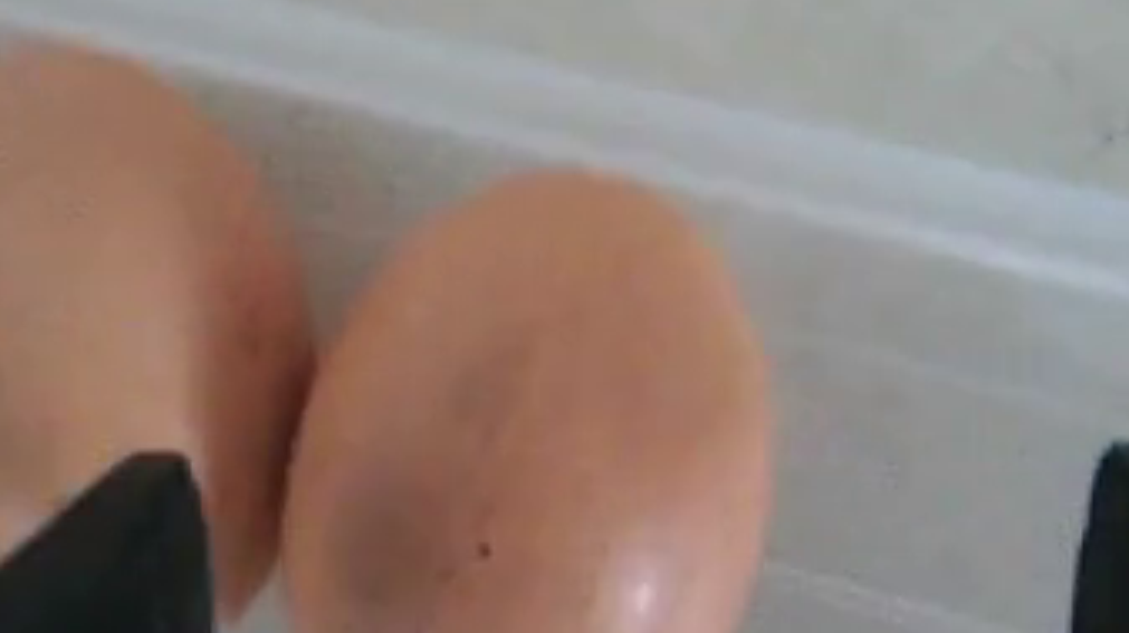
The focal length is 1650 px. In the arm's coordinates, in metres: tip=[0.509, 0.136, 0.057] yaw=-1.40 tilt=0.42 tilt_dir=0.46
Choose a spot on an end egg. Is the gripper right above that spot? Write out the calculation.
End egg: pixel (530, 500)
Spot straight below the gripper: (654, 542)
Error right in the image ≈ -0.010 m
Error up in the image ≈ 0.003 m
Image right, in the arm's axes = (cos(yaw), sin(yaw)) = (cos(-1.40), sin(-1.40)) = (0.170, -0.985)
Image up, in the arm's axes = (-sin(yaw), cos(yaw)) = (0.985, 0.170)
Move = error right × image right + error up × image up = -0.010 × (0.170, -0.985) + 0.003 × (0.985, 0.170) = (0.001, 0.010) m
Goal = tip + move = (0.509, 0.136) + (0.001, 0.010) = (0.510, 0.146) m
Distance to move = √(0.001² + 0.010²) = 0.010 m
Lined up (within 0.02 m)? 0.010 < 0.02, so yes
